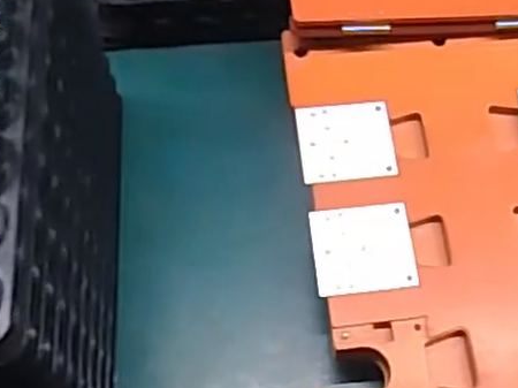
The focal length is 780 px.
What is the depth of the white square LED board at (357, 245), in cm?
37.5
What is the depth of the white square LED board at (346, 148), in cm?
40.0
